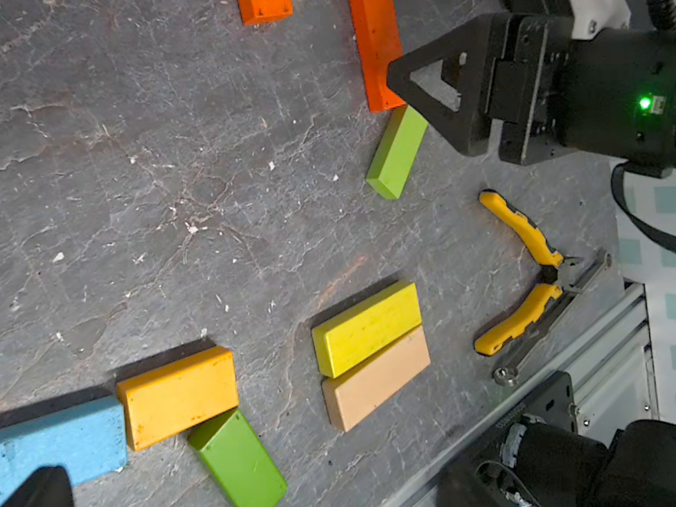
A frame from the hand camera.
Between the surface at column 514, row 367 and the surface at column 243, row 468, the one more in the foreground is the surface at column 243, row 468.
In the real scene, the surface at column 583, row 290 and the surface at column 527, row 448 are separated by 18.2 centimeters, point to point.
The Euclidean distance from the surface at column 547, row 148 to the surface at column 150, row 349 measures 22.5 centimeters.
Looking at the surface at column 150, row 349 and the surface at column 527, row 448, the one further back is the surface at column 527, row 448.
